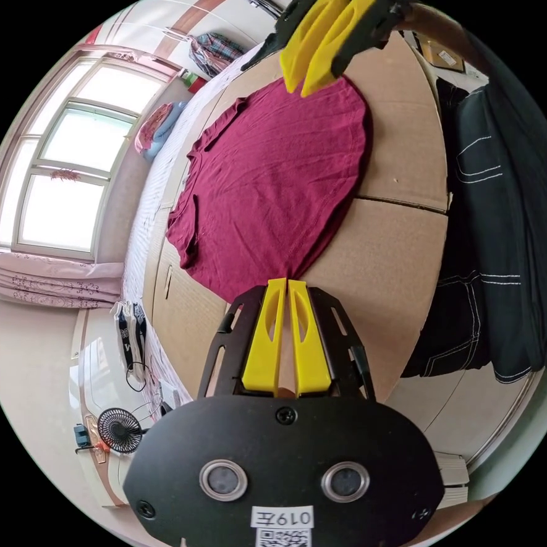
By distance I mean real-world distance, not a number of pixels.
| the spot at x=185, y=266 ↔ the spot at x=140, y=268 distance | 44.0 inches |
| est. distance the spot at x=193, y=133 to the spot at x=337, y=246 | 45.3 inches |
| distance to the spot at x=193, y=133 minus distance to the spot at x=359, y=202 | 23.0 inches |
| depth of the spot at x=264, y=277 | 11.2 inches |
| 3D dist the spot at x=264, y=277 to the spot at x=149, y=288 | 36.1 inches |
